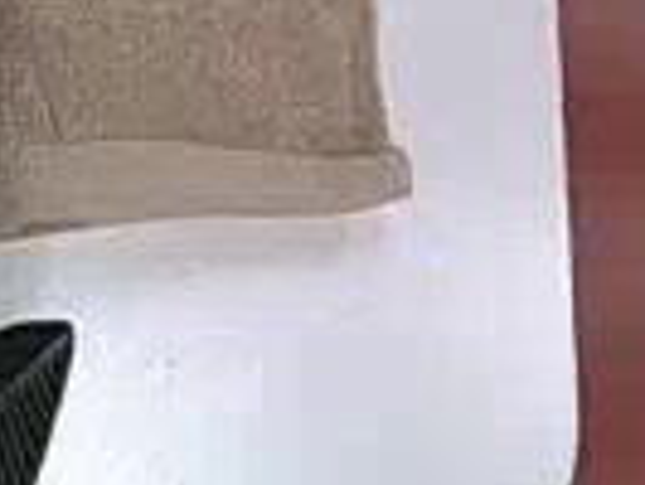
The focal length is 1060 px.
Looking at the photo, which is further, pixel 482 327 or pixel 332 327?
pixel 482 327

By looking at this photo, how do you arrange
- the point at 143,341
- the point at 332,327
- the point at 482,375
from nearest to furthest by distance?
1. the point at 143,341
2. the point at 332,327
3. the point at 482,375

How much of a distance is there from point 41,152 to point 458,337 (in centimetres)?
17.9

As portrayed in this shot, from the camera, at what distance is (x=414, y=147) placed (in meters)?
0.35

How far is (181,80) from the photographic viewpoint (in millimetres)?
267

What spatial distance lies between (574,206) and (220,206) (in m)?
2.12

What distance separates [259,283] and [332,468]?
62mm

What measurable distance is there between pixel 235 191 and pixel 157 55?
38mm

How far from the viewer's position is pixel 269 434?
0.30 meters

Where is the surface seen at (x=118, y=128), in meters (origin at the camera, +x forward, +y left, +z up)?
(0.251, 0.047, 0.027)

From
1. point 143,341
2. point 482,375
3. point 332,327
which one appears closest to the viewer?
point 143,341

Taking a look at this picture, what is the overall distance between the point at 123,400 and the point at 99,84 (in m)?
0.07

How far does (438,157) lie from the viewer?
0.36 meters

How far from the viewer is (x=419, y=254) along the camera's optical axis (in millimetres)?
351

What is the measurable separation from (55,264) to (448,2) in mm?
183

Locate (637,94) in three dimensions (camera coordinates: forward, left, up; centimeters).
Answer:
(262.0, -81.2, 37.9)

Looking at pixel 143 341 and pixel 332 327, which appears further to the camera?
pixel 332 327

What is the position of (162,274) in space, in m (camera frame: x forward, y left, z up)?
(0.267, 0.038, -0.007)

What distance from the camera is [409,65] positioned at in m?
0.34

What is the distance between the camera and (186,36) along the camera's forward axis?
0.881 ft

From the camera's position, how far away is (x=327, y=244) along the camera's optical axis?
315 millimetres

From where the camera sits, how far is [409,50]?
0.34 meters

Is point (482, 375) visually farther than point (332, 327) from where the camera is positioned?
Yes
